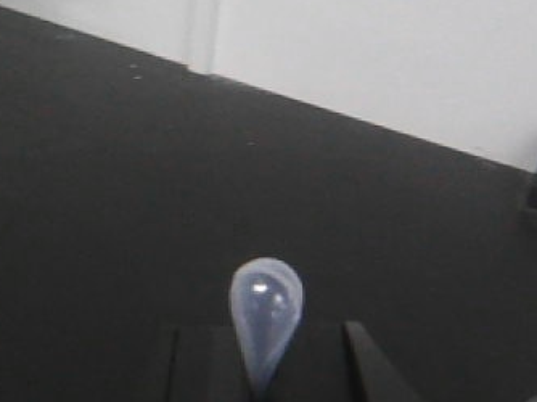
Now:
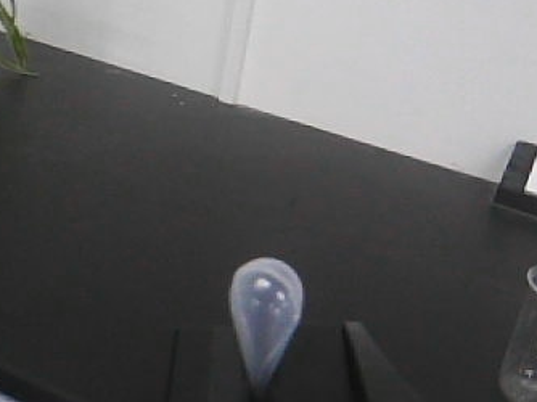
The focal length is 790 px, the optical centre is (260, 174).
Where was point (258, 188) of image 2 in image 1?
[200, 203]
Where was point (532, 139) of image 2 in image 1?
out of view
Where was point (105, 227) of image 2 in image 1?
out of view
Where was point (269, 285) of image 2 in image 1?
moved
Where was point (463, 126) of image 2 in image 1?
[490, 100]
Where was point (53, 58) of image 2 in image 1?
out of view
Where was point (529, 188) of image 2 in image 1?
out of view
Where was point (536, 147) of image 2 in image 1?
out of view
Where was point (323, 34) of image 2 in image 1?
out of view
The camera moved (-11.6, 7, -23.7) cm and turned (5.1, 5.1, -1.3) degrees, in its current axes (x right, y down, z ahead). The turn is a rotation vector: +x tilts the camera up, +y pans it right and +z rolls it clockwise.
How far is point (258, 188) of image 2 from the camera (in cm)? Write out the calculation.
Match in image 1: (200, 203)
Lens distortion: small
Corrected for the turn = (200, 203) rotated by (-5.1, -5.1, 1.3) degrees = (126, 272)
Shift in x = 126 − 258 = -132 px
Pixels from centre = 126 − 260 = -134 px
Depth = (focal length × move right − pixels from centre × move ahead) ÷ shift = (790 × (-11.6) − (-134) × (-23.7)) ÷ (-132) = (-9164 − 3175.8) ÷ (-132) = -12339.8 ÷ (-132) = 93.5 cm
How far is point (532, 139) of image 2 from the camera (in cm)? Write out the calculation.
Match in image 1: out of view, so can't triangulate
Depth by eye ≈ 108.7 cm
